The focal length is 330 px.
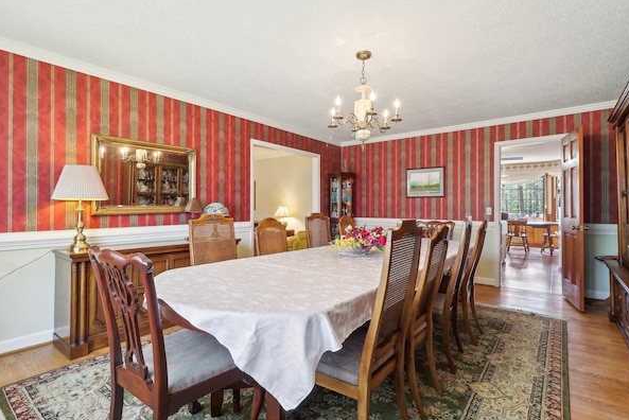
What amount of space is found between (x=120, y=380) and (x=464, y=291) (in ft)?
7.79

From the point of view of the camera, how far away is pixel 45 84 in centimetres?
264

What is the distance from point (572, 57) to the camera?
260 cm

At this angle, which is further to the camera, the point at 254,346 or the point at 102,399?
the point at 102,399

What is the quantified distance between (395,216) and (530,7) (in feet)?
12.5

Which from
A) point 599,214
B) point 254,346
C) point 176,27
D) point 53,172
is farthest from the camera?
point 599,214

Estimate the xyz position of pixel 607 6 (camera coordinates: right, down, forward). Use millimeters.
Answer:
(1769, -1227, 1926)

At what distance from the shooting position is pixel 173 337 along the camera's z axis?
1563mm

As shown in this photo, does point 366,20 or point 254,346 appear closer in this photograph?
point 254,346

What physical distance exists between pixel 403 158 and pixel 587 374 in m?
3.77

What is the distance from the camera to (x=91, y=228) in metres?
2.91

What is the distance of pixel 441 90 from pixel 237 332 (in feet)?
10.4

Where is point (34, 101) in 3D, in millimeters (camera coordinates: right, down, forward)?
(-2205, -858, 2590)

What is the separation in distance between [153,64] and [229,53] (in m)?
0.74

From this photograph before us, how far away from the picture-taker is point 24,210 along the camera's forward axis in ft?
8.39

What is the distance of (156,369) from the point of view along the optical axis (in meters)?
1.16

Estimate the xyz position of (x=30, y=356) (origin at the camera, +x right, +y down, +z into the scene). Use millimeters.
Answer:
(-2102, 1086, 2456)

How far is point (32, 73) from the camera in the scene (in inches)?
102

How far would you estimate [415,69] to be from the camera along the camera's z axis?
112 inches

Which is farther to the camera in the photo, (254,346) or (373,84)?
(373,84)

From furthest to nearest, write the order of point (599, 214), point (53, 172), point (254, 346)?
1. point (599, 214)
2. point (53, 172)
3. point (254, 346)

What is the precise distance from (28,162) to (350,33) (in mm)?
2644

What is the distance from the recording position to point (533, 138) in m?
4.23
